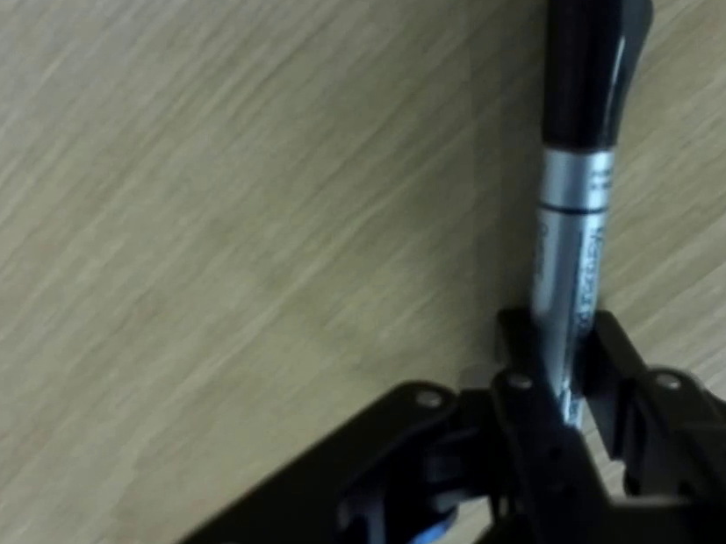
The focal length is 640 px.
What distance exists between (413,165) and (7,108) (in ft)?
0.297

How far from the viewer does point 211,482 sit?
191 millimetres

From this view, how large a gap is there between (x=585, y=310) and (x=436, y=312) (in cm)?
3.8

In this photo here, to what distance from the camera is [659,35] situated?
0.134 metres

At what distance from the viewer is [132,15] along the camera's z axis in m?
0.143

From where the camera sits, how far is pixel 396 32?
139mm

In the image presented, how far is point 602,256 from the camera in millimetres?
155

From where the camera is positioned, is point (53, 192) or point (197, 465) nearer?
point (53, 192)

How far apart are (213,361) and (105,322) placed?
28 mm

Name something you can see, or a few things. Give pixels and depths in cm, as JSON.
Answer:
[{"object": "marker", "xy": [572, 255], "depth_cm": 13.7}]

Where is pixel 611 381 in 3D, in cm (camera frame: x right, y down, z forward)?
(5.3, 2.3, 13.3)

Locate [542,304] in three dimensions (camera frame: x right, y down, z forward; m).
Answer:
(0.041, 0.007, 0.145)

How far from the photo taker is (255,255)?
162mm

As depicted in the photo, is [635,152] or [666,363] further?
[666,363]

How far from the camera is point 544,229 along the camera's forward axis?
13.9cm

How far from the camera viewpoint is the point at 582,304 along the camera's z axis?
14.2cm

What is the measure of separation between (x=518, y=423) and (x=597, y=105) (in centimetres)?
6.5

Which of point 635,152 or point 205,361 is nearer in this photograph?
point 635,152
